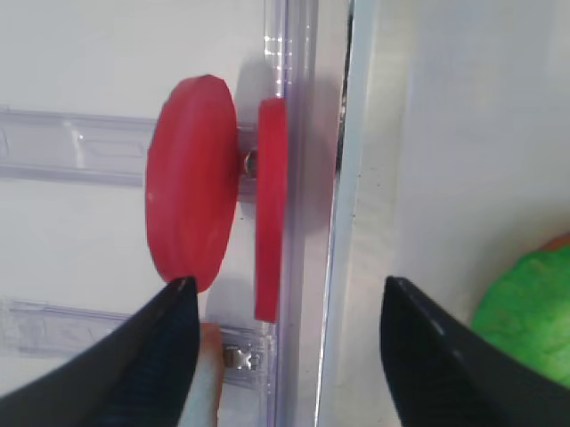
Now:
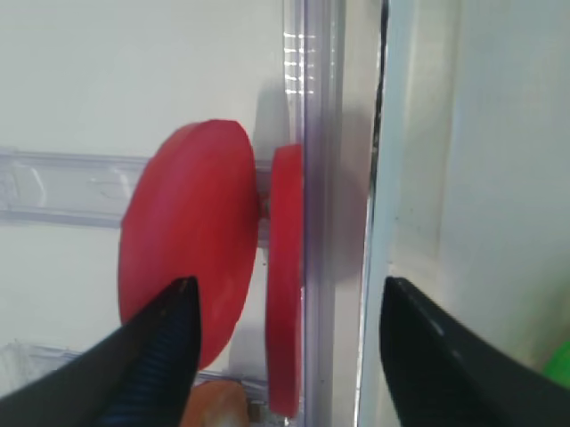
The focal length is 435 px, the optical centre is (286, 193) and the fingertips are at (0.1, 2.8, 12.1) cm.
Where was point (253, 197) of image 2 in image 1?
[235, 153]
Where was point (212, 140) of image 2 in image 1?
[208, 94]
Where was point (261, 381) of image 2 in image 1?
[234, 327]
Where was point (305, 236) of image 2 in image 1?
[287, 186]
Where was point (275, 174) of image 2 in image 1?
[261, 125]
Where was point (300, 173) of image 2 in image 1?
[284, 124]
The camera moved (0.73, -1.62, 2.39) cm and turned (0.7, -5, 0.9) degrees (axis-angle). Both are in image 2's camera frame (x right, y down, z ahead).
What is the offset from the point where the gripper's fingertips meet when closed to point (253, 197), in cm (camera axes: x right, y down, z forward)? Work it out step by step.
Match in image 1: (235, 153)
Lens distortion: small
Without the rotation = (235, 153) rotated by (-0.7, 5, -0.9) degrees = (273, 159)
Parallax in y = 159 - 197 = -38 px
Pixels from centre = 159 - 193 = -34 px
Depth = (focal length * move down - pixels from centre * move ahead) / parallax = (435 * (-1.62) - (-34) * 2.39) / (-38) = (-704.7 - (-81.26)) / (-38) = -623.44 / (-38) = 16.4 cm
Right of the camera = (x - centre x) * depth / focal length = (253 - 286) * 16.4 / 435 = -1.2 cm
Down from the camera = (y - centre y) * depth / focal length = (197 - 193) * 16.4 / 435 = 0.2 cm
Offset = (right, down, depth) - fingertips = (-1.2, 0.2, 16.4) - (0.1, 2.8, 12.1) = (-1.3, -2.6, 4.3) cm
Between the fingers? no
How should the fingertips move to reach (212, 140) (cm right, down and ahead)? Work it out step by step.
Match in image 1: (208, 94)
Lens distortion: small
Without the rotation = (208, 94) rotated by (-0.7, 5, -0.9) degrees = (245, 102)
Parallax in y = 102 - 140 = -38 px
Pixels from centre = 102 - 193 = -91 px
Depth = (focal length * move down - pixels from centre * move ahead) / parallax = (435 * (-1.62) - (-91) * 2.39) / (-38) = (-704.7 - (-217.49)) / (-38) = -487.21 / (-38) = 12.8 cm
Right of the camera = (x - centre x) * depth / focal length = (212 - 286) * 12.8 / 435 = -2.2 cm
Down from the camera = (y - centre y) * depth / focal length = (140 - 193) * 12.8 / 435 = -1.6 cm
Offset = (right, down, depth) - fingertips = (-2.2, -1.6, 12.8) - (0.1, 2.8, 12.1) = (-2.3, -4.4, 0.7) cm
Between the fingers? no
